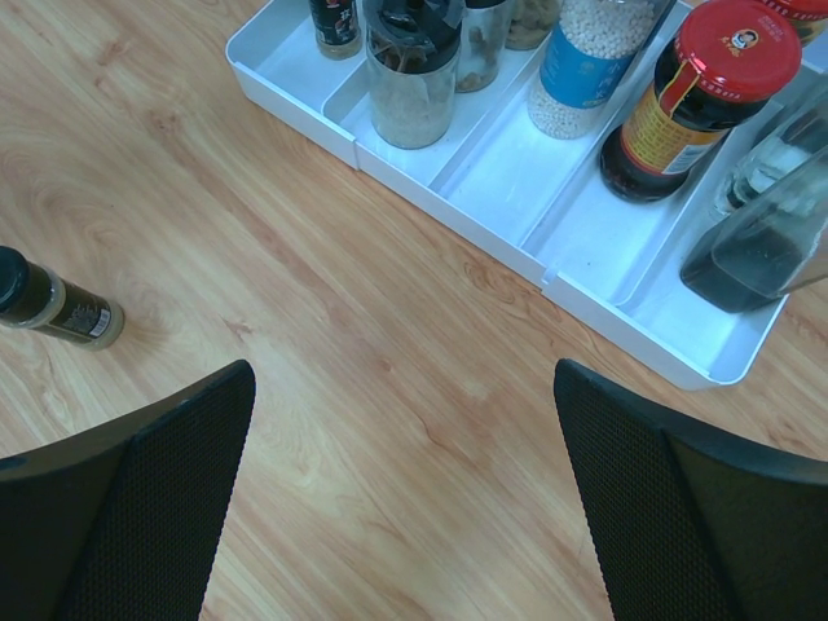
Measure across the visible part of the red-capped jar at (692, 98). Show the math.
Physical size ~ 5.8 cm
Edge pixels: (657, 62), (725, 132)
Apparent size = sqrt((725 - 657)**2 + (132 - 62)**2) = 98 px
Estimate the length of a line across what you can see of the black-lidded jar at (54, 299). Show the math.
Physical size ~ 3.5 cm
Edge pixels: (37, 332), (65, 280)
Apparent size = sqrt((65 - 37)**2 + (332 - 280)**2) = 59 px
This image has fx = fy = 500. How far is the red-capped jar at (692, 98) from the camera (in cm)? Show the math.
Distance from the camera = focal length * physical size / apparent size = 500 * 5.8 / 98 = 29.6 cm
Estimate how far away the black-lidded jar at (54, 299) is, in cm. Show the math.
Distance from the camera = focal length * physical size / apparent size = 500 * 3.5 / 59 = 29.7 cm
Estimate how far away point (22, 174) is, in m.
0.40
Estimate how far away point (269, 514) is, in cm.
33.4
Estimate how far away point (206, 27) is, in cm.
44.3
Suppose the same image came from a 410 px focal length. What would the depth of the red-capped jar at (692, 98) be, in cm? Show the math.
Distance from the camera = focal length * physical size / apparent size = 410 * 5.8 / 98 = 24.3 cm
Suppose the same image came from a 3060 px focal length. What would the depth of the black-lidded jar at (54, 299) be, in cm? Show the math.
Distance from the camera = focal length * physical size / apparent size = 3060 * 3.5 / 59 = 181.5 cm
